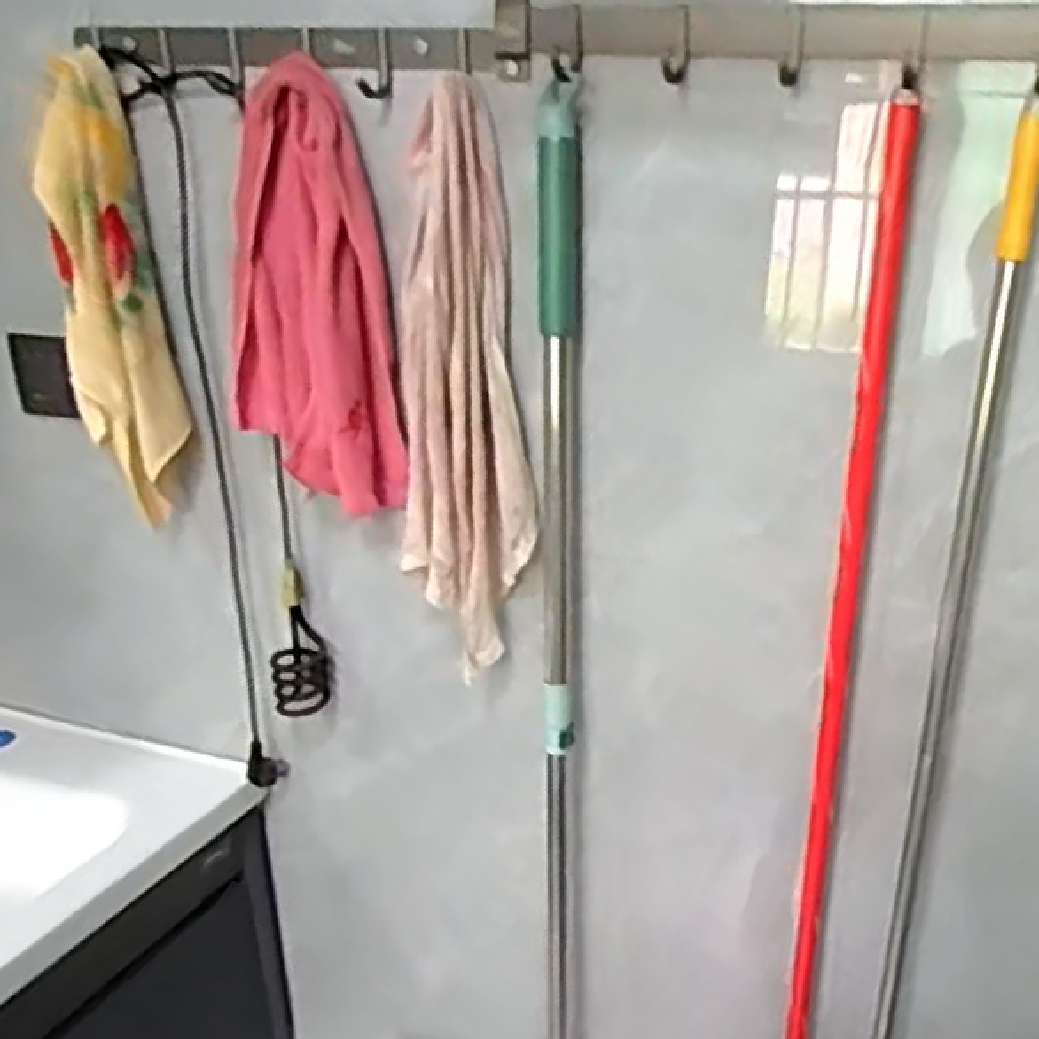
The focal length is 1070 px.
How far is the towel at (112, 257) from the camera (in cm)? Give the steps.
Edge pixels: (55, 57), (158, 524)
Physical span ≈ 46.3 cm
Span in the image = √((158 − 55)² + (524 − 57)²) = 478 px
Distance = focal length × physical span / span in the image = 1070 × 46.3 / 478 = 103.6 cm
